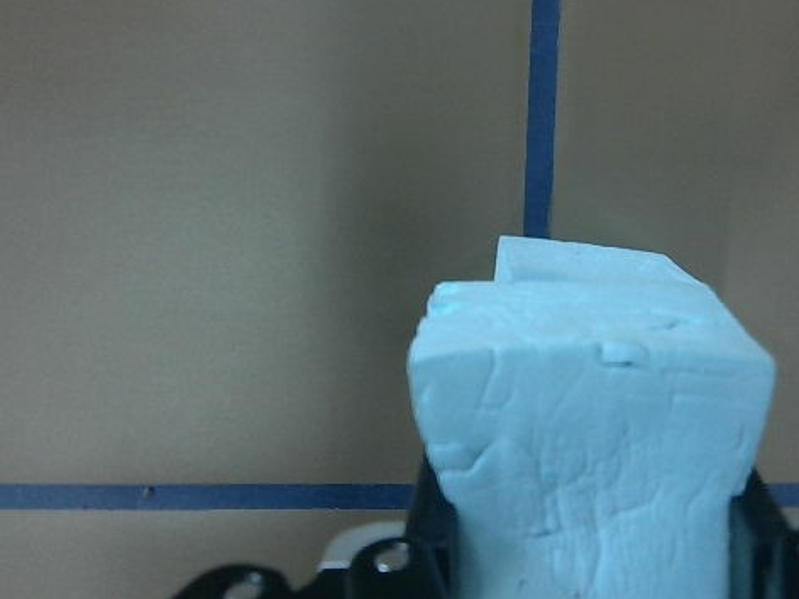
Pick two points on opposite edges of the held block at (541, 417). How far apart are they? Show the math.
Real span: about 5.9 cm
Endpoints: (415, 417), (765, 417)
Apparent span = 765 - 415 = 350 px
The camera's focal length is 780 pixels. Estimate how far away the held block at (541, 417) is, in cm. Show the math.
Depth = focal length * real span / apparent span = 780 * 5.9 / 350 = 13.1 cm
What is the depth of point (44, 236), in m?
0.275
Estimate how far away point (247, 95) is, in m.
0.271
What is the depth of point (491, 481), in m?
0.133
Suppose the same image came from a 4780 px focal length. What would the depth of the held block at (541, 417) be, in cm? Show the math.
Depth = focal length * real span / apparent span = 4780 * 5.9 / 350 = 80.6 cm
